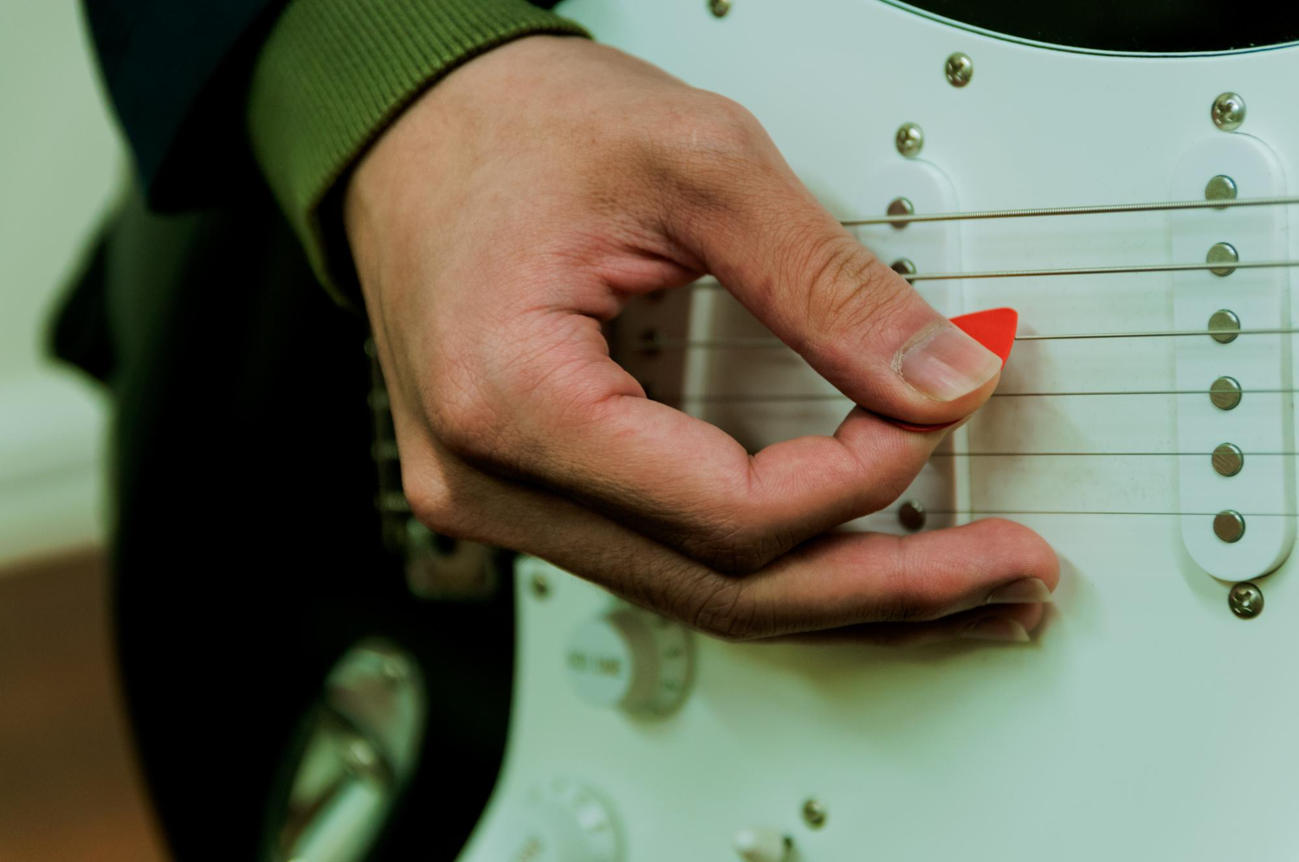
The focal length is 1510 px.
nearest to cam (the guitar control knob at pixel x=630, y=661|the red guitar pick at pixel x=985, y=335)	The red guitar pick
width (the guitar control knob at pixel x=630, y=661)	2 centimetres
